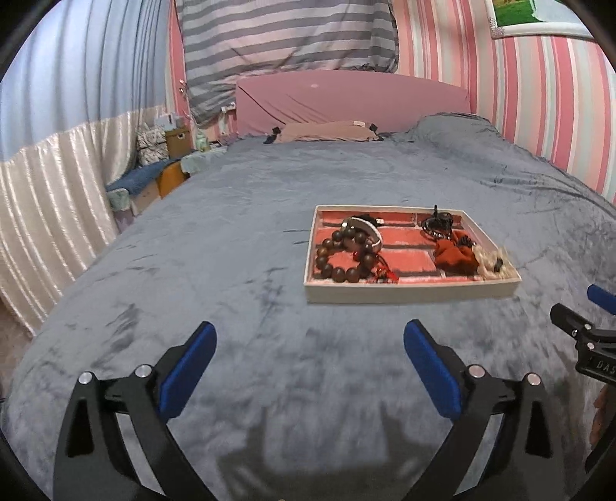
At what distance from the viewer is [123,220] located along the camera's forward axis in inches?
49.75

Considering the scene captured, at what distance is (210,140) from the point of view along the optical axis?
1.840m

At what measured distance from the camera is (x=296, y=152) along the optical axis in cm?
109.2

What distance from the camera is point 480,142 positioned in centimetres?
98.1

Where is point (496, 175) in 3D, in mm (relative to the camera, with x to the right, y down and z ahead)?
(754, -312, 694)

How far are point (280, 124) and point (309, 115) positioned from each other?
239 mm

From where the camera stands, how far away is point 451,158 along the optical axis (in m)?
1.000

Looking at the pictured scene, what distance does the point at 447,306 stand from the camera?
0.905ft

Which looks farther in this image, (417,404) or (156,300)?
(156,300)

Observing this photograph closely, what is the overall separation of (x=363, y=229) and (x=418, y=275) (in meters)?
0.131

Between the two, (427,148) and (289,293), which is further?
(427,148)

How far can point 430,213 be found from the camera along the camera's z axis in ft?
1.510

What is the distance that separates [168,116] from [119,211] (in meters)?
0.976

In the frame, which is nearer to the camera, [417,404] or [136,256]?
[417,404]

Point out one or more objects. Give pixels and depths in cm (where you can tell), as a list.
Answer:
- white bangle (368, 229)
- shallow cream-walled tray (408, 291): 27.6 cm
- cream scrunchie (491, 263): 29.4 cm
- orange scrunchie (452, 256): 31.9 cm

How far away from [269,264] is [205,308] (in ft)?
0.414

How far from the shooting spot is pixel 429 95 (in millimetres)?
1441

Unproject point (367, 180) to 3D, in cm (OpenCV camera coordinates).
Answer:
(18.4, -22.7, 70.4)
